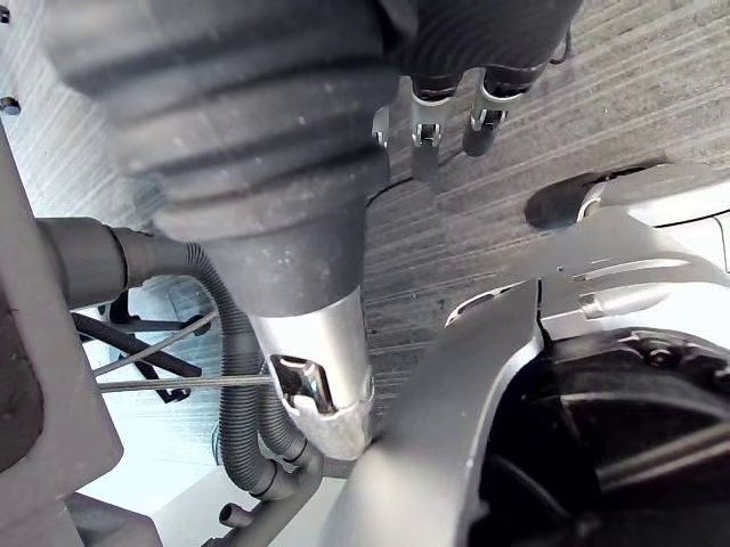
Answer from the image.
**Question:** Find the grey floor and give the pixel.
**Answer:** [639, 103]

**Question:** Which one's further back, pixel [86, 437] or pixel [61, 132]?
**Answer:** pixel [61, 132]

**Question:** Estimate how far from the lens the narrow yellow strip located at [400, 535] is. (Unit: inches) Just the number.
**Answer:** Not visible

**Question:** Depth to pixel [544, 160], please. (Unit: inches) Just the number.
**Answer:** 21

